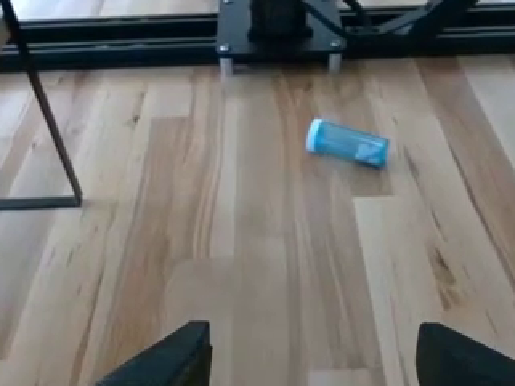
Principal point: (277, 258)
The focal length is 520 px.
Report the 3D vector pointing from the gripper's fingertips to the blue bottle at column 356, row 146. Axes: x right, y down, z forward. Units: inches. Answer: (2.1, -4.2, 11.8)
